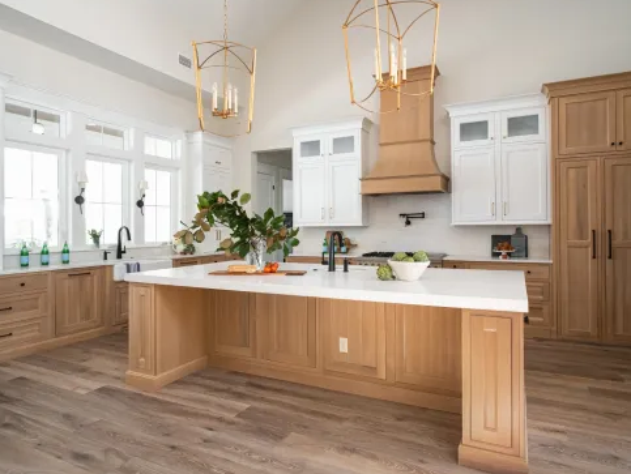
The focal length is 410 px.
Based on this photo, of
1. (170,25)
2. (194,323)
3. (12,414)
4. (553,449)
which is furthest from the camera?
(170,25)

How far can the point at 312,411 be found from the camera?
2.62 meters

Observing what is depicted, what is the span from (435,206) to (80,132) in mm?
4440

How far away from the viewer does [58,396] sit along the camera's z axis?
121 inches

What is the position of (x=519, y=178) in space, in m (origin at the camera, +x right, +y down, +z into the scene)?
(2.32, -0.67, 4.42)

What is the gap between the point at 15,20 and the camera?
397 centimetres

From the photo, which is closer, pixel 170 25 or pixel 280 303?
pixel 280 303

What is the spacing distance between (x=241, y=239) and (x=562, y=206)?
3342 mm

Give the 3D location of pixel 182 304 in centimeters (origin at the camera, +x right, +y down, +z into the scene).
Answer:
(-102, 52, 326)

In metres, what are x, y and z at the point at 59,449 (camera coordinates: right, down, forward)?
(-1.34, 1.12, 2.32)

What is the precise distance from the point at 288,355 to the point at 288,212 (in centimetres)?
533

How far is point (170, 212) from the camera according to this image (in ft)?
20.7

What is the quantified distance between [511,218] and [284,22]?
4697 mm

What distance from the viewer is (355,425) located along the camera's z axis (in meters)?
2.44

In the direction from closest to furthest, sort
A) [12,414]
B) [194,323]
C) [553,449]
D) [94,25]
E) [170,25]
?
[553,449] < [12,414] < [194,323] < [94,25] < [170,25]

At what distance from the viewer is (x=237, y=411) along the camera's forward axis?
267cm

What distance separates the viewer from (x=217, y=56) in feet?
21.4

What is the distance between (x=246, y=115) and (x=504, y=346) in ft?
19.3

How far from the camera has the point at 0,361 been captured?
12.8 ft

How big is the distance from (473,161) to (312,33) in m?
3.37

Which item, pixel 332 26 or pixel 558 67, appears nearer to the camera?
pixel 558 67

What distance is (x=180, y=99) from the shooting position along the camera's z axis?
6204mm

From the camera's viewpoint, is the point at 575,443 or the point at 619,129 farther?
the point at 619,129
